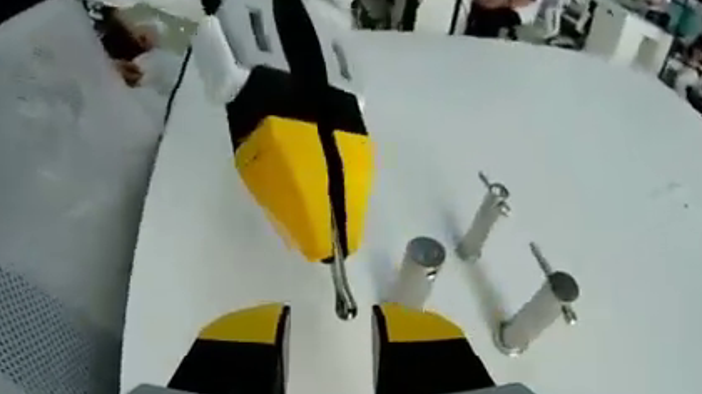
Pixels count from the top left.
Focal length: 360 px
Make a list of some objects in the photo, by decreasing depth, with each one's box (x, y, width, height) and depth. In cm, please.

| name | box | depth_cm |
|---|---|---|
| silver metal cylinder | [388, 237, 58, 72] | 15.2 |
| silver metal cylinder | [496, 270, 82, 84] | 13.2 |

